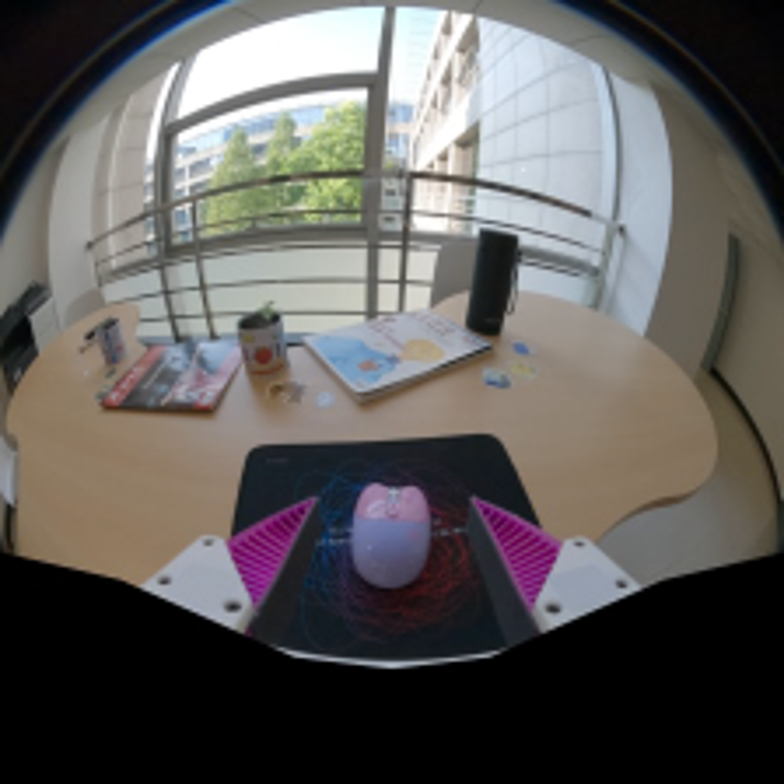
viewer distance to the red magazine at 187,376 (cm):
42.7
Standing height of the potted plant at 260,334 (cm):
8.8
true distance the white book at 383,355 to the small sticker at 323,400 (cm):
13.3
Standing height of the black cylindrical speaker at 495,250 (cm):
19.7
